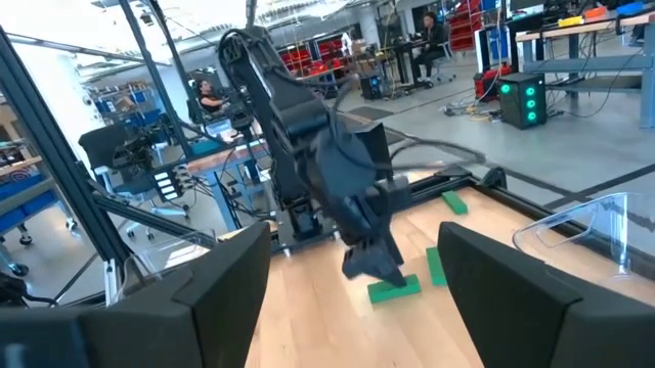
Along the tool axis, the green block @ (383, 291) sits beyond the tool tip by 294 millimetres.
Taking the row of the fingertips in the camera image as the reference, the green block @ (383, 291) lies below it.
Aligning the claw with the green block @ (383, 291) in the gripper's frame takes 71 millimetres to the right and 262 millimetres down.
